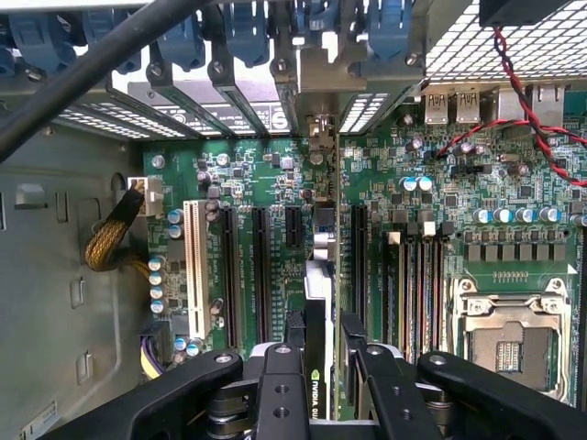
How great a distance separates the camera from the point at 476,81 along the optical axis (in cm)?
18.2

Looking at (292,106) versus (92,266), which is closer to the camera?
(292,106)

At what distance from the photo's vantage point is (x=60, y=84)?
0.254ft

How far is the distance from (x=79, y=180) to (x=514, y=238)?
0.816 feet

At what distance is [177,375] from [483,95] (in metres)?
0.21

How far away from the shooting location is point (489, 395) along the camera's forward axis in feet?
0.27

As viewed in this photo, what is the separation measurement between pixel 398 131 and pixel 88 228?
183 millimetres

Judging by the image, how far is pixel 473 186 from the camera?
0.724 ft

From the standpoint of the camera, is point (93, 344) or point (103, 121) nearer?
point (103, 121)

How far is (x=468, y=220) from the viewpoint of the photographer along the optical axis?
22.2 cm

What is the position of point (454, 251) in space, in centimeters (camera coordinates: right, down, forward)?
(10.1, 1.7, 22.4)

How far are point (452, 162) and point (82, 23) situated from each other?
197 mm

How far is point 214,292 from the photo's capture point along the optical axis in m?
0.23

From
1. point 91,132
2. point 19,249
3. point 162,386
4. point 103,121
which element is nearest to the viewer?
point 162,386

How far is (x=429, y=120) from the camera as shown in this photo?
204 mm

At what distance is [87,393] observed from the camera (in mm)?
180

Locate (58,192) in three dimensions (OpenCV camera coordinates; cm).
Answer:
(-10.6, -1.4, 16.2)

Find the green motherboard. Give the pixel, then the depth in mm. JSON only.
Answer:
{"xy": [394, 183], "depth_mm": 223}

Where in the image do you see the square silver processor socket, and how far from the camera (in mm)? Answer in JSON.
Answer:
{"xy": [509, 340], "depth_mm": 226}
